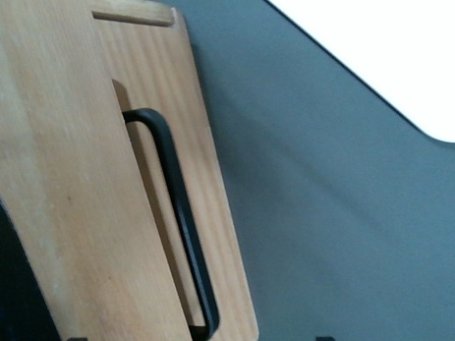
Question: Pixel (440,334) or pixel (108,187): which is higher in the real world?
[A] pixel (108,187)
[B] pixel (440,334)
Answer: [A] pixel (108,187)

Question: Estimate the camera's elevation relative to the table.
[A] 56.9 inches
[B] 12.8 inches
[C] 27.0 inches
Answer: [B] 12.8 inches

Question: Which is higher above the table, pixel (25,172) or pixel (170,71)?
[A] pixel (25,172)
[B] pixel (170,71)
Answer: [A] pixel (25,172)

